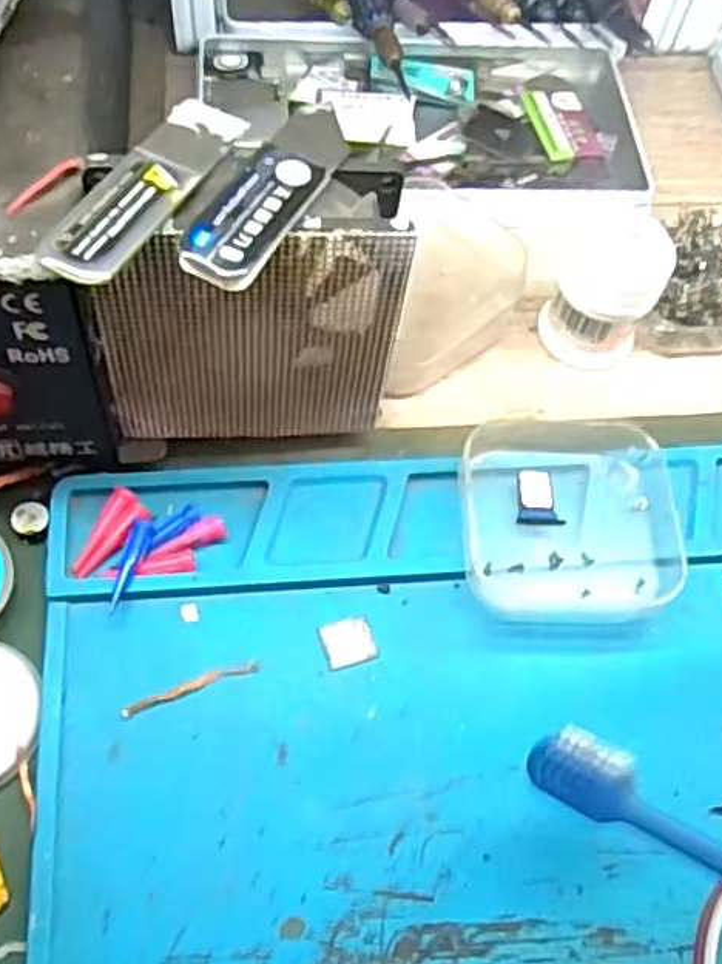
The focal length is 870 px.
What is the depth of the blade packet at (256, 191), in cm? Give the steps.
Edge pixels: (330, 108), (201, 280)
Real size across the view ≈ 5.1 cm
Size in pixels = √((330 - 201)² + (280 - 108)²) = 215 px
Depth = focal length × real size / size in pixels = 870 × 5.1 / 215 = 20.6 cm
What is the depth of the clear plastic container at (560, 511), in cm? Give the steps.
Edge pixels: (461, 523), (681, 523)
Real size across the view ≈ 6.8 cm
Size in pixels = 681 - 461 = 220 px
Depth = focal length × real size / size in pixels = 870 × 6.8 / 220 = 26.9 cm
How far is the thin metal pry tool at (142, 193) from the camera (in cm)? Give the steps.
Edge pixels: (219, 110), (60, 277)
Real size across the view ≈ 5.4 cm
Size in pixels = √((219 - 60)² + (277 - 110)²) = 231 px
Depth = focal length × real size / size in pixels = 870 × 5.4 / 231 = 20.3 cm
